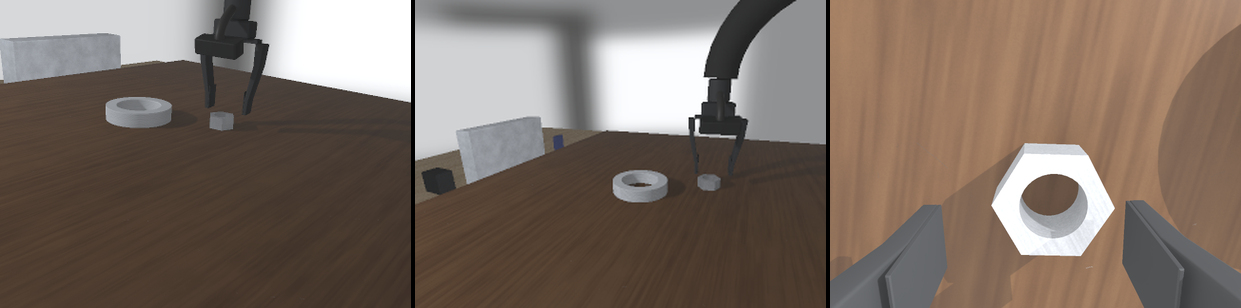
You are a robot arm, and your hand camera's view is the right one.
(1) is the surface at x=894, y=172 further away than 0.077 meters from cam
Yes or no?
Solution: Yes.
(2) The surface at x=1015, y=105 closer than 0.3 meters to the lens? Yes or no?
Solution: Yes.
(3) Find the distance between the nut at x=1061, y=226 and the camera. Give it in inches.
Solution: 4.7 inches.
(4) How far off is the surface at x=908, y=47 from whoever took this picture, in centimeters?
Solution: 11.6 centimeters.
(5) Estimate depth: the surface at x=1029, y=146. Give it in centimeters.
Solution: 11.7 centimeters.
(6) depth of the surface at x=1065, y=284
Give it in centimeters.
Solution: 13.9 centimeters.
